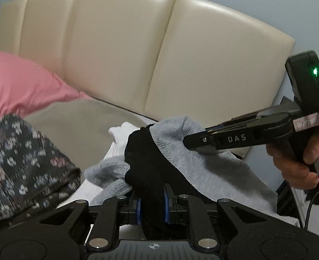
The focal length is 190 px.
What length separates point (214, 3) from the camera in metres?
0.536

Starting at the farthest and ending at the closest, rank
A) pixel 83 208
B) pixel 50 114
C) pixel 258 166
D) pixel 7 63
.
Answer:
pixel 258 166
pixel 7 63
pixel 50 114
pixel 83 208

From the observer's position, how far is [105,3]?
619 millimetres

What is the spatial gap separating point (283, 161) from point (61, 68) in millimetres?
922

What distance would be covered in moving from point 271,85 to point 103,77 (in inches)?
25.77

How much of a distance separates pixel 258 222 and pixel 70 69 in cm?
89.7

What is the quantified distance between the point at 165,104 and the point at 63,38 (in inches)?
22.95

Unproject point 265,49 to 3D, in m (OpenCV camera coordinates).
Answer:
(0.364, -0.283, 0.529)

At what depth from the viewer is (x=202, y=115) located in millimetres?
684

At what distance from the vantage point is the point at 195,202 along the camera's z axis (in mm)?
93

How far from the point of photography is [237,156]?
723 millimetres

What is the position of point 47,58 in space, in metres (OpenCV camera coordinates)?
(-0.560, -0.378, 0.780)

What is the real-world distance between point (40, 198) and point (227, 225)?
0.953 feet

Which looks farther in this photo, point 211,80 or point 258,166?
point 258,166

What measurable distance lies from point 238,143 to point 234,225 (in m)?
0.117

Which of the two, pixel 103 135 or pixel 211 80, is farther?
pixel 211 80

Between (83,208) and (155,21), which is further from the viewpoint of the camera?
(155,21)

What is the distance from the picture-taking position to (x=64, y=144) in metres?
0.356

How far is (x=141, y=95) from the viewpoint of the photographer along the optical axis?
0.724 meters

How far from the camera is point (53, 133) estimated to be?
371mm

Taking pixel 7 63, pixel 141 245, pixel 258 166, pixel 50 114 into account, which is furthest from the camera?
pixel 258 166

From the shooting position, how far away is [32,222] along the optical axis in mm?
58

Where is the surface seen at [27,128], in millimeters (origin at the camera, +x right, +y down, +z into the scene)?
(-282, -10, 329)
